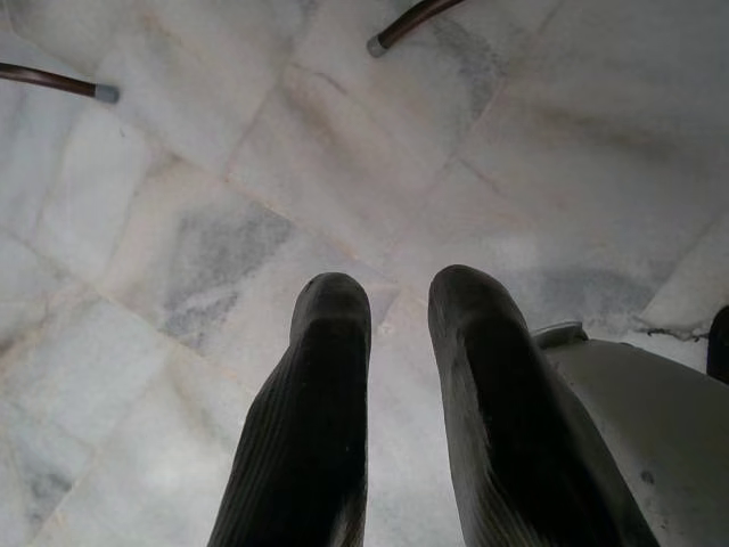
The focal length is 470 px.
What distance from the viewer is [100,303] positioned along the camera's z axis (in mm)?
725

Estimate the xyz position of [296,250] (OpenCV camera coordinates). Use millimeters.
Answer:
(-100, -29, 660)

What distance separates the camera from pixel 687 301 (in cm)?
57.7

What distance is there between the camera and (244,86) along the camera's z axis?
668 millimetres

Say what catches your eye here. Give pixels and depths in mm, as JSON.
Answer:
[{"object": "pale tiled floor", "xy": [171, 205], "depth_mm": 695}]

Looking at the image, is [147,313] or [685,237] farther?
[147,313]

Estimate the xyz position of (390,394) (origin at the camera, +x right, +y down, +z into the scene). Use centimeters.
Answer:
(3.1, 17.1, 64.1)

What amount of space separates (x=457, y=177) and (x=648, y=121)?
24.3 centimetres

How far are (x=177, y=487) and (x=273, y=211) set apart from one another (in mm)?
446

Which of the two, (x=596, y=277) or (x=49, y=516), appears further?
(x=49, y=516)

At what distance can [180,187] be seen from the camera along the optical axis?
69.1 centimetres

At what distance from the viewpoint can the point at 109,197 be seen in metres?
0.717

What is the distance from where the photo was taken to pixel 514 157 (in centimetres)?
60.7

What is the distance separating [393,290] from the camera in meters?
0.638

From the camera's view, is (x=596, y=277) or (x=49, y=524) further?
(x=49, y=524)

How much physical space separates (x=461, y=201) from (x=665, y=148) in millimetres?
256

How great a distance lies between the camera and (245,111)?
66.8cm

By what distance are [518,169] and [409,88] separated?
18.1cm
